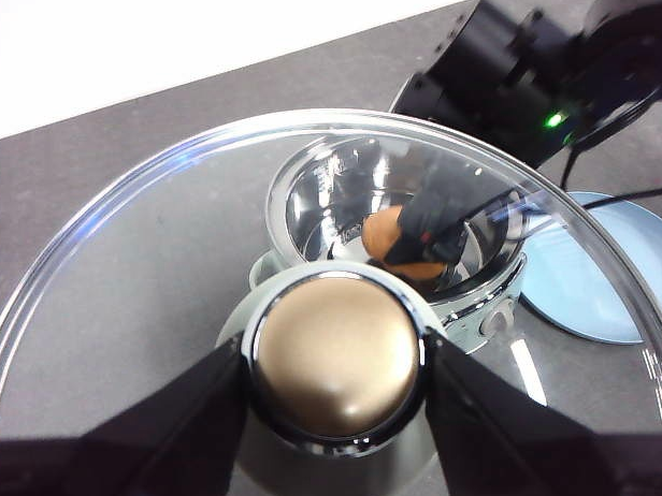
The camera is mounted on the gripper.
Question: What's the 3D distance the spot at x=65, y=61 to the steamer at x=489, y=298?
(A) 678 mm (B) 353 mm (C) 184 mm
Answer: (A)

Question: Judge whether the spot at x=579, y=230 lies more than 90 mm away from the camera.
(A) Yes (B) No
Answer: (A)

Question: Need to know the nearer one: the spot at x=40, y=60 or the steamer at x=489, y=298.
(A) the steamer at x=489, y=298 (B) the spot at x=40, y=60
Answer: (A)

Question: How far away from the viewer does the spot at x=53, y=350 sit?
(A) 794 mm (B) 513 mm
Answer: (B)

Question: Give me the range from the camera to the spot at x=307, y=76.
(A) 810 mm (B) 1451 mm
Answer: (A)

